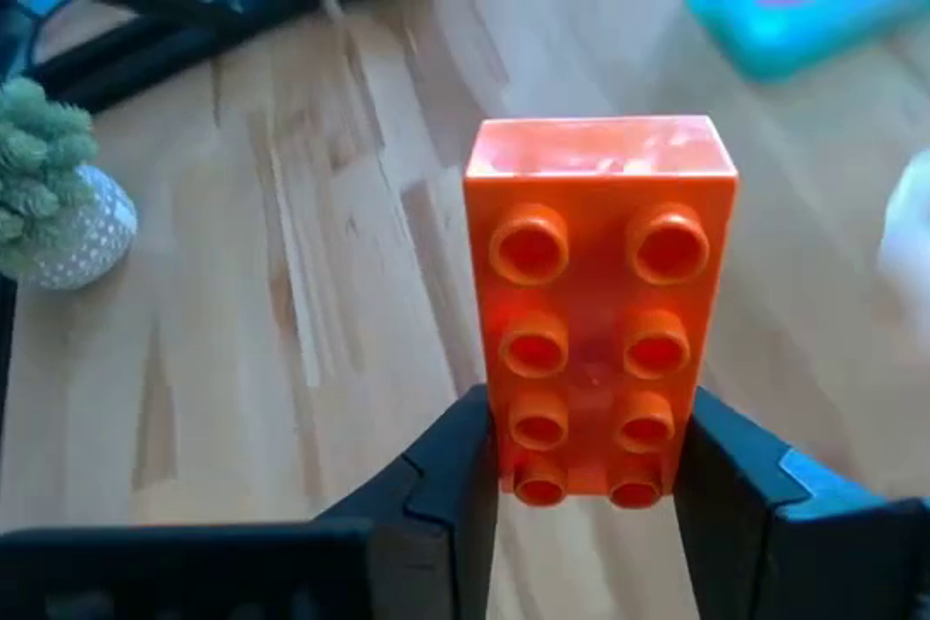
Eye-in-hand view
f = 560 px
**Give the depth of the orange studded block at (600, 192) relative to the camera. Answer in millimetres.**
66 millimetres

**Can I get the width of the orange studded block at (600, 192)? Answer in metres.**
0.031 metres

